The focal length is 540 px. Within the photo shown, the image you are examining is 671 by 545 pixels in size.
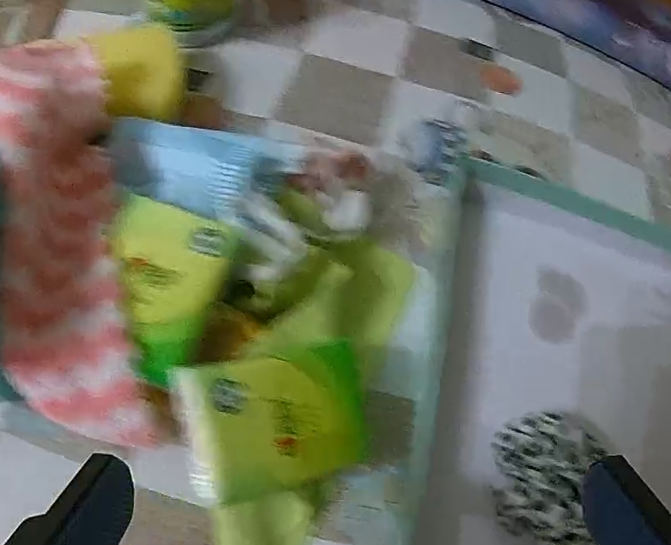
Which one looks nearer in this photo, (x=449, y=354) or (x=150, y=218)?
(x=150, y=218)

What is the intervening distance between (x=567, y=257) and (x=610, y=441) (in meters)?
0.10

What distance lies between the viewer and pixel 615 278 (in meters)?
0.28

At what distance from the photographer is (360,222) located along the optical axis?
0.787 feet

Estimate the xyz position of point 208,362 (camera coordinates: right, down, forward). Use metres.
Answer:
(-0.049, 0.034, 0.198)

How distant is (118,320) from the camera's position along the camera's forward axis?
0.18 metres

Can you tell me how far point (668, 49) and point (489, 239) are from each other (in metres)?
0.31

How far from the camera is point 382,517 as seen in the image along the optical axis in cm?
20.0

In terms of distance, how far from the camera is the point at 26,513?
0.571 feet

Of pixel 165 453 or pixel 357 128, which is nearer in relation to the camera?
pixel 165 453

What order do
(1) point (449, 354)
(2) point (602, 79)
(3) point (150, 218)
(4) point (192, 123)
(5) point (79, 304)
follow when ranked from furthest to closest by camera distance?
(2) point (602, 79) → (4) point (192, 123) → (1) point (449, 354) → (3) point (150, 218) → (5) point (79, 304)

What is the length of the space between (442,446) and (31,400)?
6.53 inches

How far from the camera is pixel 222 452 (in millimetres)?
163

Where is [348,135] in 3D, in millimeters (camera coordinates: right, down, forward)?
(7, -78, 297)

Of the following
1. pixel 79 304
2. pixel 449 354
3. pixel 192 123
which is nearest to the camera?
pixel 79 304

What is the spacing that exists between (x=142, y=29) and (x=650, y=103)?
1.294 feet

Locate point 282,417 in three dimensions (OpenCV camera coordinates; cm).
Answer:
(-1.8, 4.9, 17.5)

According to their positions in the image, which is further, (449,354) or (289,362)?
(449,354)

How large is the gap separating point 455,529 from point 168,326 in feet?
0.46

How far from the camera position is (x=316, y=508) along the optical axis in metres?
0.20

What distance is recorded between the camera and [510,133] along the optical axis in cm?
32.1

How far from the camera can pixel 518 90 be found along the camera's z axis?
1.131ft

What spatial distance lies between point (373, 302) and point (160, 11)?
21.8 cm
